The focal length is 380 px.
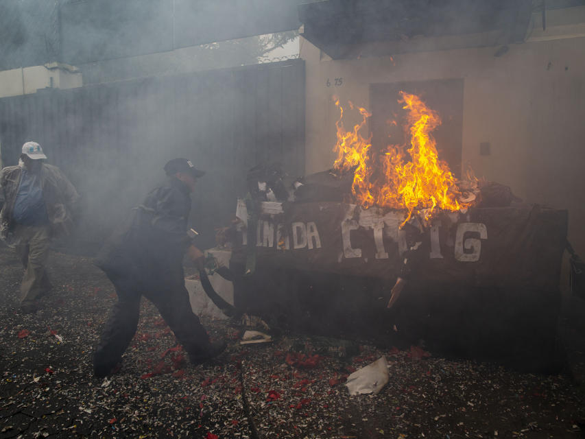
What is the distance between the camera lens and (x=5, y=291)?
5639 millimetres

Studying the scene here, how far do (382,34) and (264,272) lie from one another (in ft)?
12.2

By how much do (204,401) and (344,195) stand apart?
8.09 ft

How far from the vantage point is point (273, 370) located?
136 inches

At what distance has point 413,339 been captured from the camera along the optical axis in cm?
372

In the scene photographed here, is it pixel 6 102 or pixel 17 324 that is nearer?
pixel 17 324

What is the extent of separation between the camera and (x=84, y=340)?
4101 mm

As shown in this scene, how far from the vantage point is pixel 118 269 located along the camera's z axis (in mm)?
3351

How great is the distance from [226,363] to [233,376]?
0.80ft

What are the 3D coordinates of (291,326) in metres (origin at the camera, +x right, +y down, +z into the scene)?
(-0.01, 1.19, 4.18)

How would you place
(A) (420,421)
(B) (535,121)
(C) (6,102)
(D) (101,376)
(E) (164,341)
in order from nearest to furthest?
(A) (420,421) < (D) (101,376) < (E) (164,341) < (B) (535,121) < (C) (6,102)

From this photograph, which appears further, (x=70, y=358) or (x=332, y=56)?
(x=332, y=56)

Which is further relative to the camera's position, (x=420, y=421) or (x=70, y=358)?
(x=70, y=358)

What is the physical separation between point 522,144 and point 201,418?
211 inches

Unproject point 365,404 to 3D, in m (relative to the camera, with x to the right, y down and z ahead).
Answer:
(0.57, 1.45, 2.98)

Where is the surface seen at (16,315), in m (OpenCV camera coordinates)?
(-3.55, 1.23, 4.77)

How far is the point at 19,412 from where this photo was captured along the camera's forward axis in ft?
9.47

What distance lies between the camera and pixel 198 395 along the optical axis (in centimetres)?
312

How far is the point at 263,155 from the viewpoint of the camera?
6550 mm

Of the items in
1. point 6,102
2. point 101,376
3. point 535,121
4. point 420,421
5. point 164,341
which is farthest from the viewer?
point 6,102

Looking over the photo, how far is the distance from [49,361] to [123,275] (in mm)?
1255

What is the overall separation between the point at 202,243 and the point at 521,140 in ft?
17.8

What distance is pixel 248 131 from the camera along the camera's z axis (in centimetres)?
660
